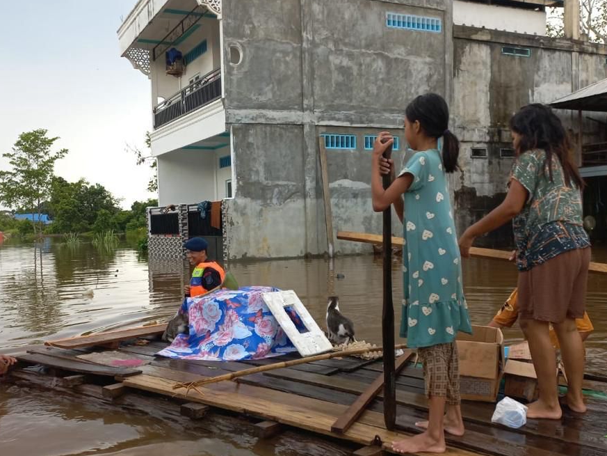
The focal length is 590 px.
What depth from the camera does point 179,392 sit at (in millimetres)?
4249

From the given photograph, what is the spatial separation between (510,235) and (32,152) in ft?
97.9

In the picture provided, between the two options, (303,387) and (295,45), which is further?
(295,45)

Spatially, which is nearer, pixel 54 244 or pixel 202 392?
pixel 202 392

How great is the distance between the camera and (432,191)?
10.3 ft

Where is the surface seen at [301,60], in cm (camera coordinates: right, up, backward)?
(-9, 517, -1863)

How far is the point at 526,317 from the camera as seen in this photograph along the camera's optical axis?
346 cm

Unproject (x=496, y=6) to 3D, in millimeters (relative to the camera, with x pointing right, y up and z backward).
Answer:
(7575, 8738, -24447)

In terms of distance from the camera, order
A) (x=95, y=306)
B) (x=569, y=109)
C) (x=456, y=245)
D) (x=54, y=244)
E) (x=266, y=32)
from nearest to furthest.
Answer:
(x=456, y=245) < (x=95, y=306) < (x=266, y=32) < (x=569, y=109) < (x=54, y=244)

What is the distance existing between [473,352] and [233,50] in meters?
15.7

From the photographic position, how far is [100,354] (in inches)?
219

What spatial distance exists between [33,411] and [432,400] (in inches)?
126

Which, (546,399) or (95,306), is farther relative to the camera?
(95,306)

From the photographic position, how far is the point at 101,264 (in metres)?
19.8

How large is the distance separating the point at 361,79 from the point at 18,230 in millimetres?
41268

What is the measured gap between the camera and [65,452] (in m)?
3.60

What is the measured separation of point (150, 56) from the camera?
80.8 feet

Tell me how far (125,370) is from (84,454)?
1.23 m

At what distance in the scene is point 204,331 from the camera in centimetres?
563

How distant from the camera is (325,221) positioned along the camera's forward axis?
18745mm

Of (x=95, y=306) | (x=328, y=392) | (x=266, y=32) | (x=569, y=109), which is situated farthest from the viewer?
(x=569, y=109)

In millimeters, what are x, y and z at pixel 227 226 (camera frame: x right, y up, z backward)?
(-2266, 39, -17533)

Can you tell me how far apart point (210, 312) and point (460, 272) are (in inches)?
119
